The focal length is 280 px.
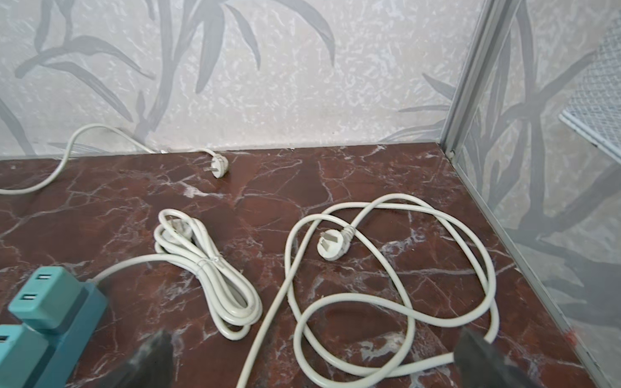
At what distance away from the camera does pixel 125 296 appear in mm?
333

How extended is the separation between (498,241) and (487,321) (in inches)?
4.59

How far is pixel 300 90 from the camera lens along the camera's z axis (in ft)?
1.650

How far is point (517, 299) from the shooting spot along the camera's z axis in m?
0.329

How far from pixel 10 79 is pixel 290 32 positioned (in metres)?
0.464

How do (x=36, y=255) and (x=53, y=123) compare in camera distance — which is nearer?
(x=36, y=255)

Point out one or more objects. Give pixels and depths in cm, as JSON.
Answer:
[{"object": "blue strip", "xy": [84, 312], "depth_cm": 29.3}]

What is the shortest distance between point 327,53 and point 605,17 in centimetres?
33.8

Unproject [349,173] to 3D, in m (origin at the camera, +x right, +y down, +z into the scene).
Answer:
(0.065, -0.033, 0.481)

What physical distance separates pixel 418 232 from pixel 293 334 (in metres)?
0.209

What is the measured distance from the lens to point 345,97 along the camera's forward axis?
518mm

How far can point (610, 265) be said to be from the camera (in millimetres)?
308

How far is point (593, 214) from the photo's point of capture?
0.322 m

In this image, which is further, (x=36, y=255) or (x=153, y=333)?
(x=36, y=255)

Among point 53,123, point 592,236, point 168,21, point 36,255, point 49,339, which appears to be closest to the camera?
point 49,339

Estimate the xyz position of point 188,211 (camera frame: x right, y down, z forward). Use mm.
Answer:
(-180, 23, 423)

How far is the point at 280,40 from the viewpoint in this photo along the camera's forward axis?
450mm

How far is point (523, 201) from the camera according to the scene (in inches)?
16.48
